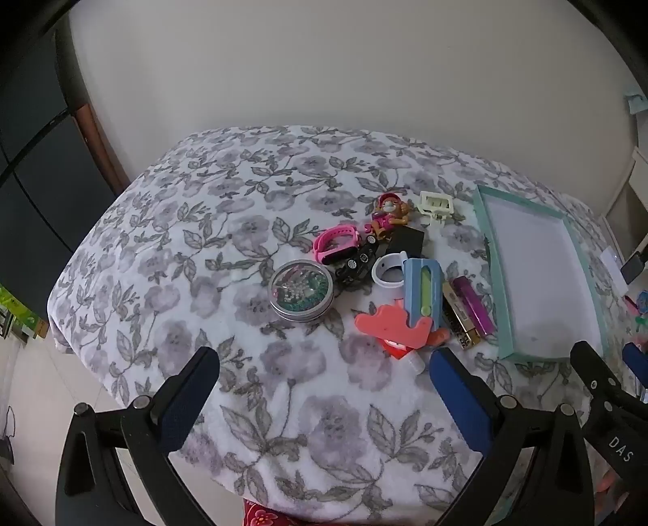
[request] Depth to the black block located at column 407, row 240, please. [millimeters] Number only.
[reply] 288
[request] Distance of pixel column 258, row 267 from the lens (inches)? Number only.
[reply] 12.4
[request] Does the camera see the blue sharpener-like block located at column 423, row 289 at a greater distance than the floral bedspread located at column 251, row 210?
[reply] no
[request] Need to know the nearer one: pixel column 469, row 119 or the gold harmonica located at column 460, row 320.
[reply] gold harmonica located at column 460, row 320
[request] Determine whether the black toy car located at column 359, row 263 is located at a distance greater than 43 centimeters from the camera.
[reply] no
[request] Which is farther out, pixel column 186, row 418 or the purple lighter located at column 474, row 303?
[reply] purple lighter located at column 474, row 303
